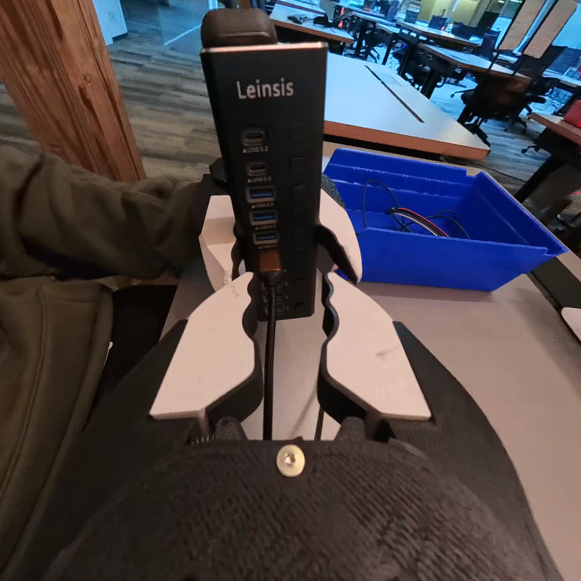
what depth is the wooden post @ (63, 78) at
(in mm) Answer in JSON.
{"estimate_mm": 533}

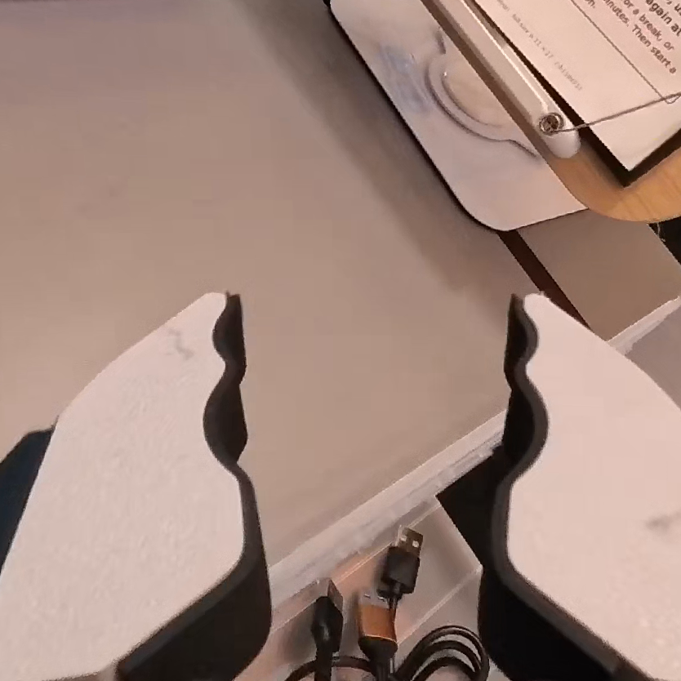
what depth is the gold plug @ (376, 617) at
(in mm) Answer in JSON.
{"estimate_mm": 257}

